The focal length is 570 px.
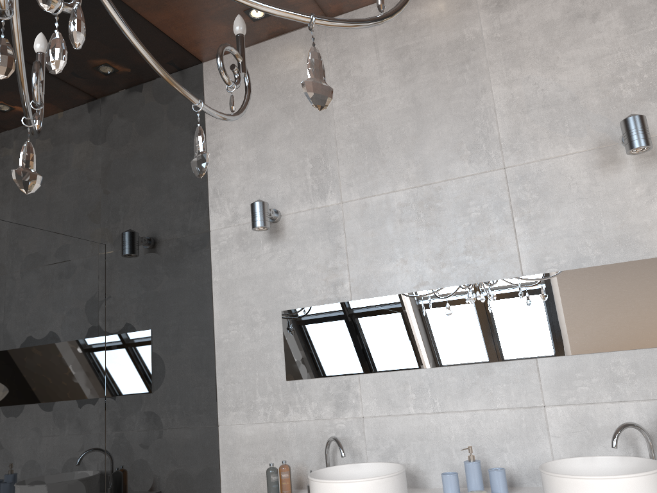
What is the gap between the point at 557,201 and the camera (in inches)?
105

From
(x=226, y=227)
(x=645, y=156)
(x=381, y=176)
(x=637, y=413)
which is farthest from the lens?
(x=226, y=227)

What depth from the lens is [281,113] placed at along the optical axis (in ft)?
11.1

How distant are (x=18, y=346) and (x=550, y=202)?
7.70 feet

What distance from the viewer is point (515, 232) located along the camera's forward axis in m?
2.72

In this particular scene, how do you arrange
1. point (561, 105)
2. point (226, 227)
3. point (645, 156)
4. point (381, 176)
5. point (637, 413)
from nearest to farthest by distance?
point (637, 413)
point (645, 156)
point (561, 105)
point (381, 176)
point (226, 227)

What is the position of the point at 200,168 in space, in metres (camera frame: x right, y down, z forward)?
(-0.29, -0.17, 1.28)

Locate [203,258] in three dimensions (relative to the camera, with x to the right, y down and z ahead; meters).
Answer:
(-0.73, 0.07, 3.33)

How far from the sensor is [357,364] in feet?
9.55

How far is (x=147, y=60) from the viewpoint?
3.85 feet

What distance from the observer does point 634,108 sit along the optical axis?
2.60m

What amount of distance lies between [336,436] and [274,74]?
212 centimetres

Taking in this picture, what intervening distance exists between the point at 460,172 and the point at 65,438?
214 centimetres

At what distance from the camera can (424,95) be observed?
303cm

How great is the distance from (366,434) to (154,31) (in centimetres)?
251

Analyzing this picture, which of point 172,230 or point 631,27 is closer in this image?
point 631,27

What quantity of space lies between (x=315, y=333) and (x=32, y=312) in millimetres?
1374

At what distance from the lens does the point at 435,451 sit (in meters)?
2.69

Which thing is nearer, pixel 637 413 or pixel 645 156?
pixel 637 413

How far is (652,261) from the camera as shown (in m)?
2.46

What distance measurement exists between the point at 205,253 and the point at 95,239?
85 centimetres

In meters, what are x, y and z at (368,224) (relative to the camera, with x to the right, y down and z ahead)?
(0.21, -0.11, 3.03)

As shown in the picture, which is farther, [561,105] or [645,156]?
[561,105]
